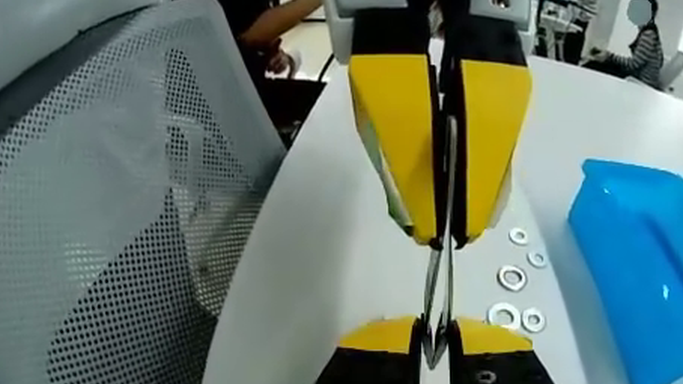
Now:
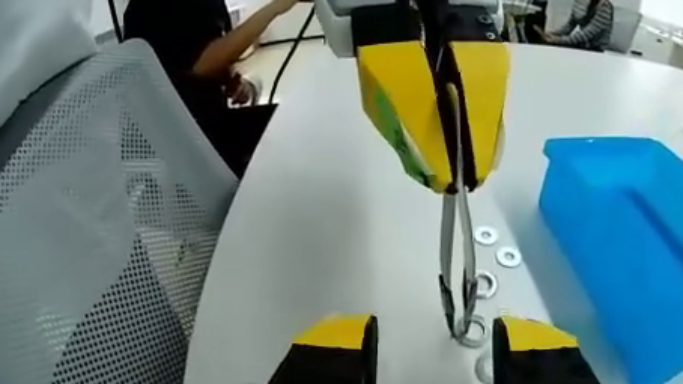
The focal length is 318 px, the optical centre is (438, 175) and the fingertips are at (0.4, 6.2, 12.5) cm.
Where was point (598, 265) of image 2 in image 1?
[616, 276]
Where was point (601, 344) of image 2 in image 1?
[608, 346]
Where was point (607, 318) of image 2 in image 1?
[616, 324]
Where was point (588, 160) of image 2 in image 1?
[617, 184]
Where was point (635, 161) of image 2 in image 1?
[658, 192]
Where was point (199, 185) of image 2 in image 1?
[246, 149]
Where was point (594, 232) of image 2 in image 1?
[619, 247]
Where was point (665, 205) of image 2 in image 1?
[678, 236]
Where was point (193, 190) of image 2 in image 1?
[239, 153]
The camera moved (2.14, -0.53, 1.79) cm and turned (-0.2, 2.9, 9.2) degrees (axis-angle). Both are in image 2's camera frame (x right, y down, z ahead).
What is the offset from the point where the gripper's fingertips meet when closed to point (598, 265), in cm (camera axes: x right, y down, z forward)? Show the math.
Match in image 1: (616, 276)
Lens distortion: too large to triangulate
Depth by eye ≈ 15.2 cm
Right of the camera ≈ 8.6 cm
Down from the camera ≈ 4.9 cm
Offset = (right, down, depth) − fingertips = (8.6, 4.9, 15.2) − (0.4, 6.2, 12.5) = (8.2, -1.3, 2.7) cm
Would closing now pinch that exact spot? no
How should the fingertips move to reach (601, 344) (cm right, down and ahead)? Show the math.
Match in image 1: (608, 346)
Lens distortion: noticeable, but triangulation still works here
Corrected for the turn = (608, 346) rotated by (0.2, -2.9, -9.2) degrees = (612, 313)
Shift in y = 313 − 344 = -31 px
Pixels from centre = 313 − 175 = 138 px
Depth = (focal length × move down − pixels from centre × move ahead) / shift = (318 × (-0.53) − 138 × 1.79) / (-31) = (-168.54 − 247.02) / (-31) = -415.56 / (-31) = 13.4 cm
Right of the camera ≈ 8.5 cm
Down from the camera ≈ 8.9 cm
Offset = (right, down, depth) − fingertips = (8.5, 8.9, 13.4) − (0.4, 6.2, 12.5) = (8.1, 2.7, 0.9) cm
Would closing now pinch that exact spot? no
